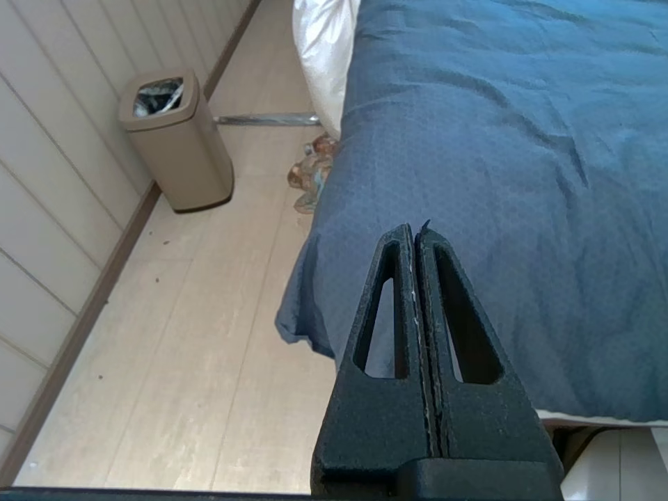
- Is the point at (x=14, y=413) or is the point at (x=197, y=23) the farther one from the camera?
- the point at (x=197, y=23)
- How far is the point at (x=423, y=138) from me, looking through this camera?
- 15.8 inches
- what depth is the point at (x=572, y=406) at
- 17.4 inches
- closest to cam between the point at (x=536, y=179) and the point at (x=248, y=464)?
- the point at (x=536, y=179)
